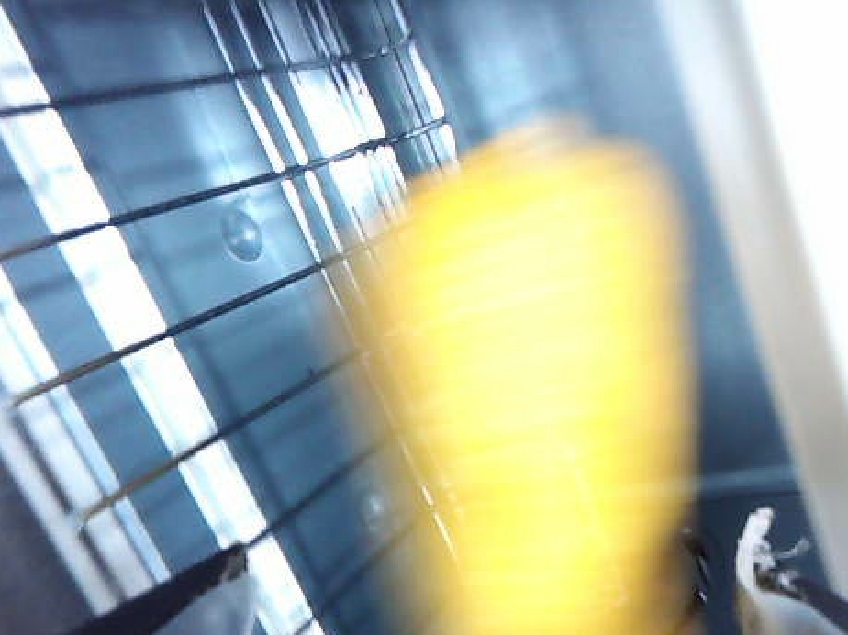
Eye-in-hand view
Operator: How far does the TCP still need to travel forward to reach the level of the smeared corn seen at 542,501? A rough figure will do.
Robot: 10 cm.
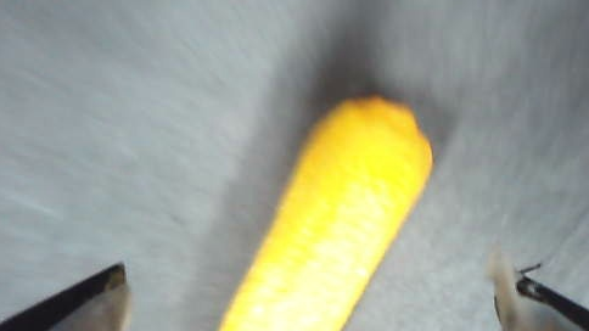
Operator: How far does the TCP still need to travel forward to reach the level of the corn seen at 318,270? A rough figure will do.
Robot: 4 cm.
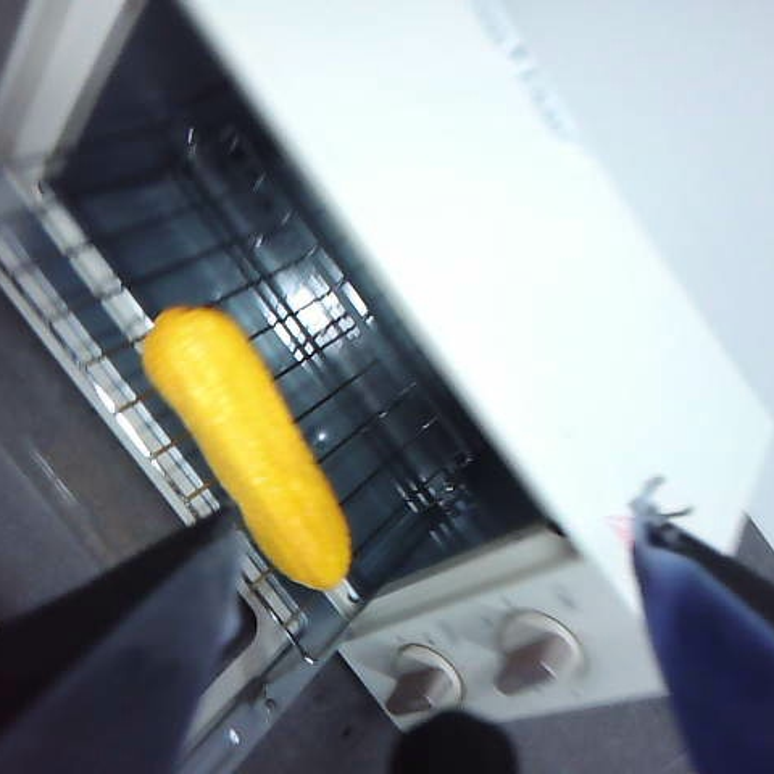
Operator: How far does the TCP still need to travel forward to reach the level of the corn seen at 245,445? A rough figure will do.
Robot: 15 cm.
